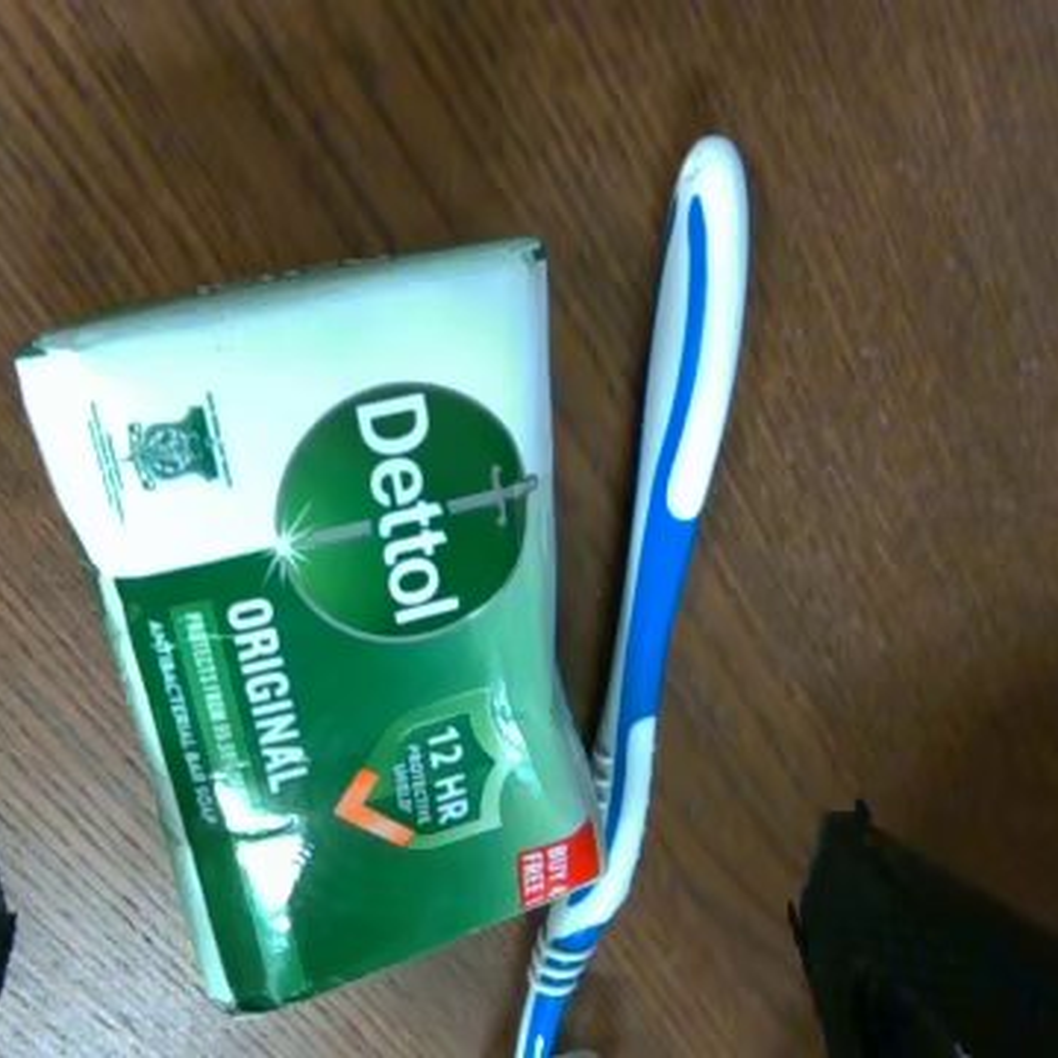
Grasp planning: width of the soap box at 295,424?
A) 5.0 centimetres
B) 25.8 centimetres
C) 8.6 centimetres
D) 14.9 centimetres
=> A
